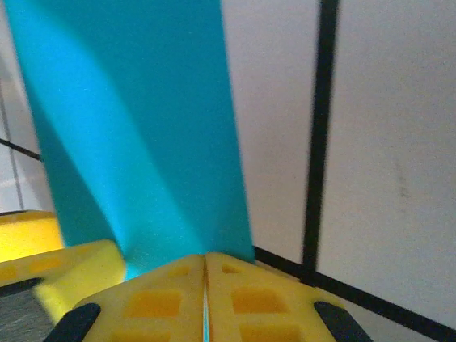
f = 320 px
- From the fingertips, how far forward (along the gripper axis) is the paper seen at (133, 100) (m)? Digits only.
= 0.031
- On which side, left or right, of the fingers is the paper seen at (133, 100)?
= left
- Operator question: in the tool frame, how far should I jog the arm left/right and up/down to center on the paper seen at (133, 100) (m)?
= 0.022 to the left and 0.041 up
